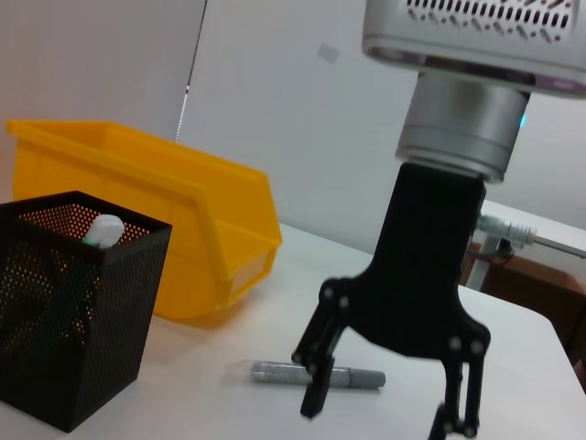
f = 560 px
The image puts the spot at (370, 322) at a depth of 257 mm.
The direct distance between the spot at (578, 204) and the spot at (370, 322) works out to 2549 mm.
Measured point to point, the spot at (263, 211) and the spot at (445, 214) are 315 mm apart.
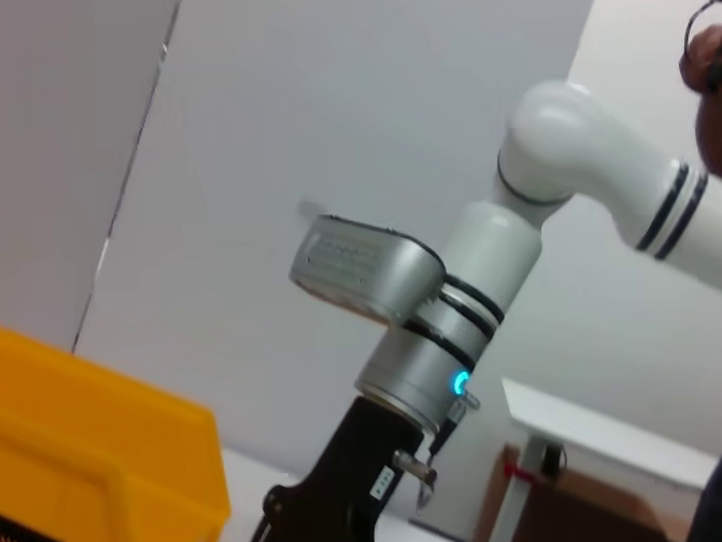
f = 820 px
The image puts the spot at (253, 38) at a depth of 807 mm.
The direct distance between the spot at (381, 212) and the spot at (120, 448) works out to 367 mm.
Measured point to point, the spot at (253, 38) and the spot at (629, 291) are 2054 mm apart.
